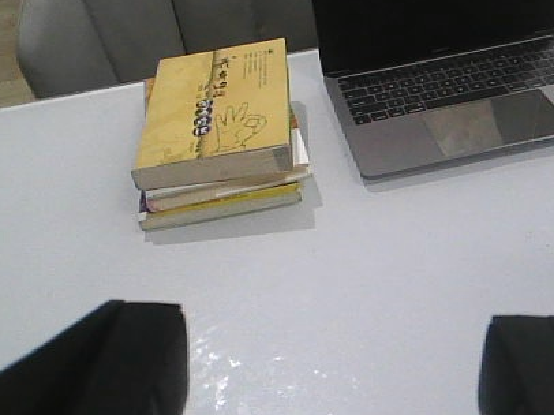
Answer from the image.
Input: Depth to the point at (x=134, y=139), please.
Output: About 77.2 centimetres
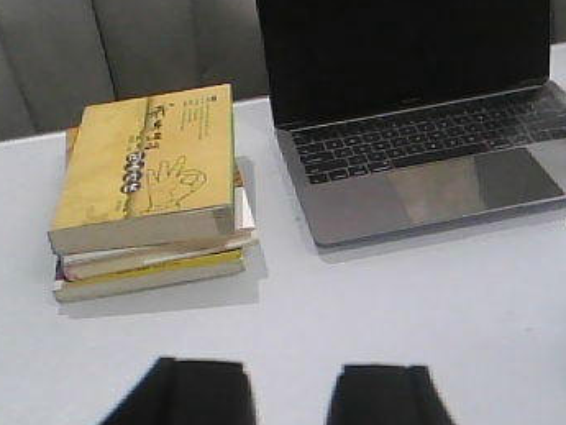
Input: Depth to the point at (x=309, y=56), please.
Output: About 80.7 centimetres
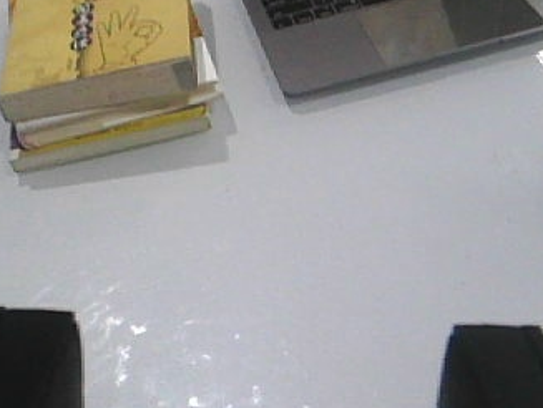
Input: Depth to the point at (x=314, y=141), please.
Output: About 60.6 centimetres
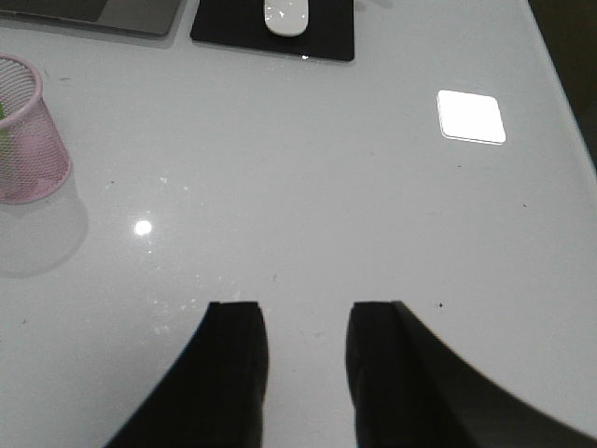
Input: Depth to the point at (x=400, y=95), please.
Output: About 56.2 centimetres
